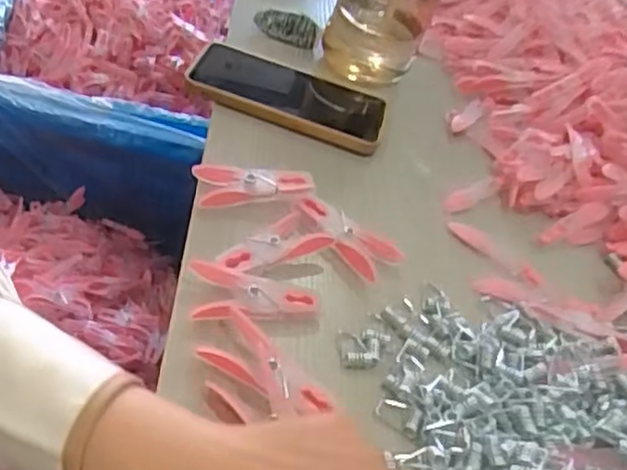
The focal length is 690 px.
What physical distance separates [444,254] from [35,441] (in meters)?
0.306

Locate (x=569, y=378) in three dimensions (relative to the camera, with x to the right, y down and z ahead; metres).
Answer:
(0.134, 0.077, 0.406)

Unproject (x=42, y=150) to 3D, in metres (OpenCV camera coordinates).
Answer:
(-0.417, -0.131, 0.999)

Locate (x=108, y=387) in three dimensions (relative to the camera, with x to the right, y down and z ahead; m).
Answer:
(-0.082, 0.062, 0.267)

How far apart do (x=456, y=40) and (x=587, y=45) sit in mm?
111

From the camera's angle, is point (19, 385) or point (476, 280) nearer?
point (19, 385)

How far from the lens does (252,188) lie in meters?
0.444

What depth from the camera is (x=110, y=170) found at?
3.344ft

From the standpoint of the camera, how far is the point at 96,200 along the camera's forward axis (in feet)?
3.441

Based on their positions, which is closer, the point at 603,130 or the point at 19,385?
the point at 19,385

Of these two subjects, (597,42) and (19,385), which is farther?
(597,42)

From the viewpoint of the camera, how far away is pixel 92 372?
0.274m

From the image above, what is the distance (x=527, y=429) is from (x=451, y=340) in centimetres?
6.3

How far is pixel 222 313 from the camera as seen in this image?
0.372 meters

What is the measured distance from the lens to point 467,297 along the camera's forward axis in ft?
1.498

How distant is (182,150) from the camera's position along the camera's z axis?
3.318 ft

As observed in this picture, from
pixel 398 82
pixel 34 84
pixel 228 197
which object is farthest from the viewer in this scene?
pixel 34 84

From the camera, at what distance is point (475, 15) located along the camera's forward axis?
2.400ft

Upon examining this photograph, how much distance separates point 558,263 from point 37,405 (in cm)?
37.4

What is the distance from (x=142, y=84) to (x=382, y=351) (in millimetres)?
867

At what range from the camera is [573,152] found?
1.863ft

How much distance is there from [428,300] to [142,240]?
2.525ft

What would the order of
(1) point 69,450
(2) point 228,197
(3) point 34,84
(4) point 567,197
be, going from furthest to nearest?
(3) point 34,84 → (4) point 567,197 → (2) point 228,197 → (1) point 69,450
